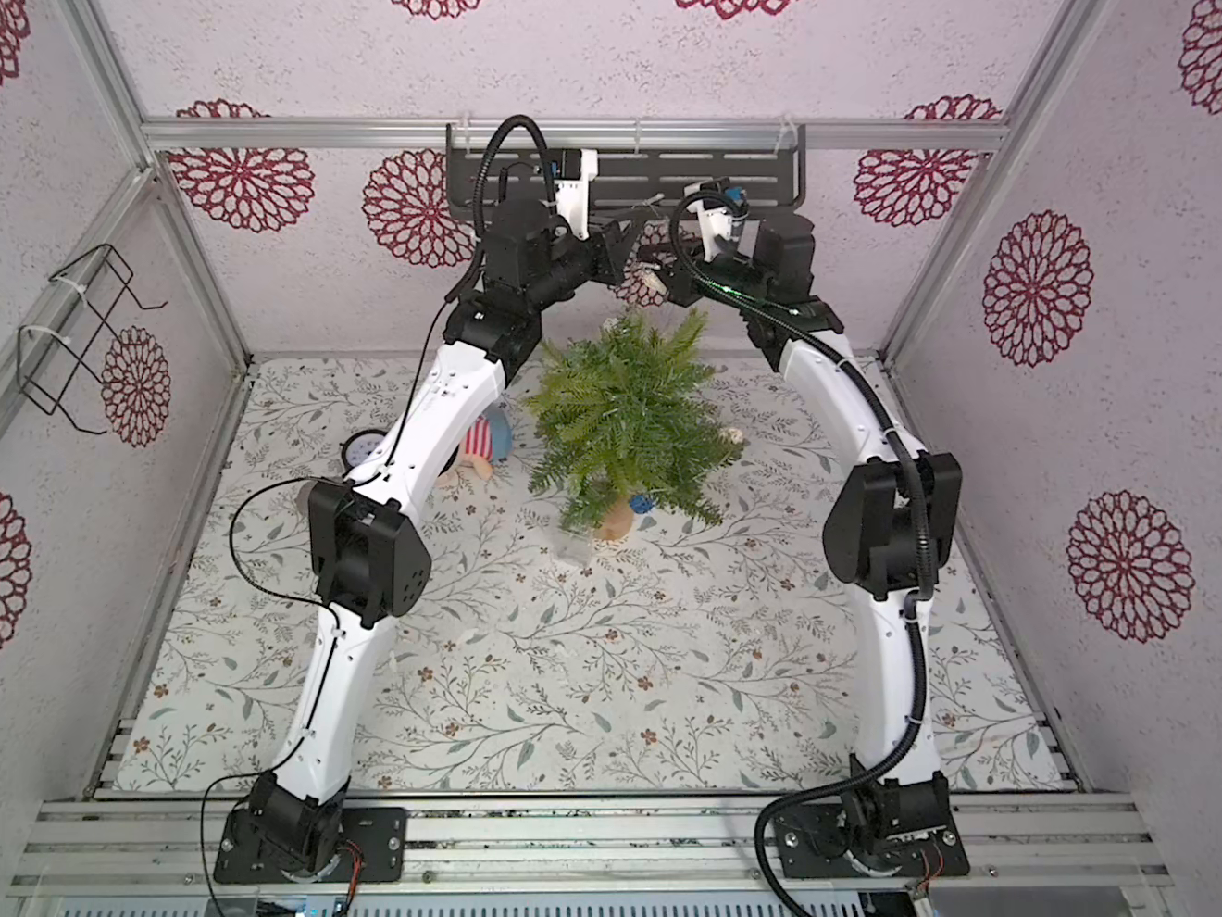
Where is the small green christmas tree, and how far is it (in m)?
(625, 416), 0.764 m
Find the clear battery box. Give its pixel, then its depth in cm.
(563, 546), 96.2 cm
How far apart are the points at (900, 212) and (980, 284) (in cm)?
16.3
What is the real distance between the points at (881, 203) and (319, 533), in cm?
95.4
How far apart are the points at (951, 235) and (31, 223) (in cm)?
125.0
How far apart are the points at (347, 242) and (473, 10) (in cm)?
40.4
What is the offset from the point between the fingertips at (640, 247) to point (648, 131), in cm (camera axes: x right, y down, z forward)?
1.5, -16.5, 2.8
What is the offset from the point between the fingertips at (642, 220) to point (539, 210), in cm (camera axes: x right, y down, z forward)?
-12.0, 3.1, -14.0
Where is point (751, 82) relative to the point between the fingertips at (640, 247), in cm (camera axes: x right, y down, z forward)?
14.8, -22.0, 0.6
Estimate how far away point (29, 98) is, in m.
0.765
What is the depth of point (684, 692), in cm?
86.7
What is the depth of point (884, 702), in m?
0.648
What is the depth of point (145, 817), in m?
0.787
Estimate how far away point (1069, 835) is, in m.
0.774
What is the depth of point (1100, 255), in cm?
82.8
